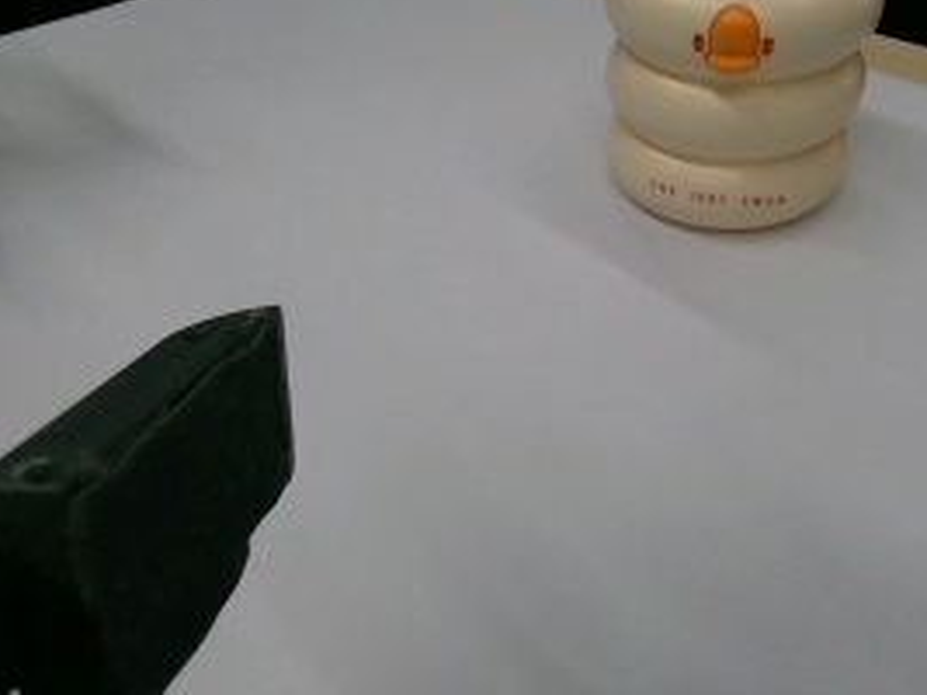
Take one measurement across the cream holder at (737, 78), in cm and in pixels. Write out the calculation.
True size ≈ 9.4 cm
Opposite edges: (609, 72), (862, 72)
Size in the image = 862 - 609 = 253 px
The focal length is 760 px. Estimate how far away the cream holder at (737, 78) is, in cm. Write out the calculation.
Distance from the camera = focal length × true size / size in the image = 760 × 9.4 / 253 = 28.2 cm
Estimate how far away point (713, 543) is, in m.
0.203
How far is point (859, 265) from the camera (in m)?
0.286
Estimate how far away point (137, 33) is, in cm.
51.3
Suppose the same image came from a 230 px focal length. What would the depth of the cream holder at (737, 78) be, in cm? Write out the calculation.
Distance from the camera = focal length × true size / size in the image = 230 × 9.4 / 253 = 8.5 cm
